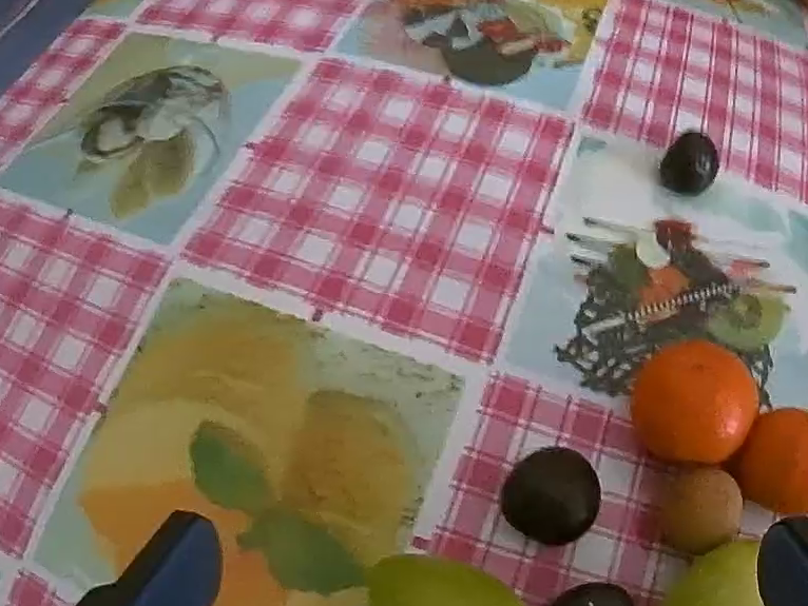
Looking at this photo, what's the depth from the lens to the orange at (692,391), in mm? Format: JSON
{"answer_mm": 183}
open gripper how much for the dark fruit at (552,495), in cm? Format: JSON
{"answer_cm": 2.7}
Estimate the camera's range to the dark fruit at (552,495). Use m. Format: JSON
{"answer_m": 0.174}
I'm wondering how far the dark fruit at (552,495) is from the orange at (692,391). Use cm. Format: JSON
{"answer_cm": 5.1}
